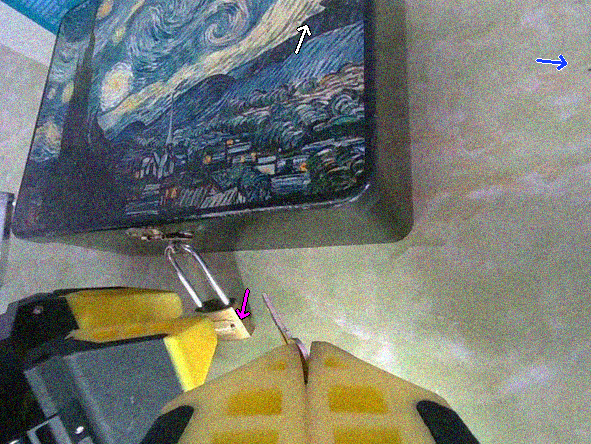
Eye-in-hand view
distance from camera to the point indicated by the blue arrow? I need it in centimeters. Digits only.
18.1
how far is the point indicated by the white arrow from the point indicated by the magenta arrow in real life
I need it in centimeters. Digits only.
16.0
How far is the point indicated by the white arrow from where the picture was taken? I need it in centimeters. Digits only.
15.3
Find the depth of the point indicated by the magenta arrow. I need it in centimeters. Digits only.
21.8
